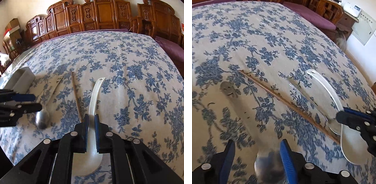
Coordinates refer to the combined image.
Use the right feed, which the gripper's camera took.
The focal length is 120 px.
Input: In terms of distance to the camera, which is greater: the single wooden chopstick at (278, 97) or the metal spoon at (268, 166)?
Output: single wooden chopstick
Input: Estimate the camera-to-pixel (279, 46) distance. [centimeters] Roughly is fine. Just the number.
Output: 28
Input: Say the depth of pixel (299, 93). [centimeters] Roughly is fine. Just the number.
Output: 21
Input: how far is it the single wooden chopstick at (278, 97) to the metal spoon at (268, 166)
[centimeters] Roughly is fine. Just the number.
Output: 10
